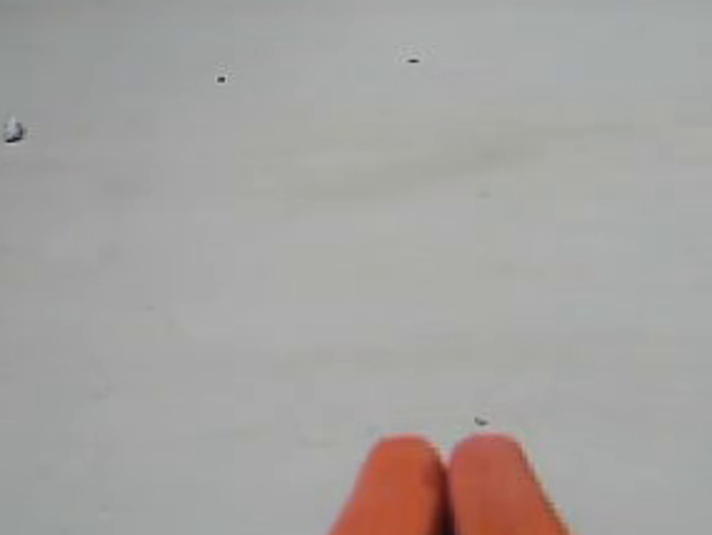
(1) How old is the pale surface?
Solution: Can't tell from a photo.
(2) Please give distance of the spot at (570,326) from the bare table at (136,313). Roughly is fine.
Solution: Estimated: 15 cm.
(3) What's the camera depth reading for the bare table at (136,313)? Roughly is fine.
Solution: Somewhere near 44 cm.
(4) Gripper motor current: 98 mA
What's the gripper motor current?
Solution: The gripper motor current is 98 mA.
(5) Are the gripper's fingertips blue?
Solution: No, they're orange.
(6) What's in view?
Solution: Two gripper fingers, a pale surface, and a few small specks.
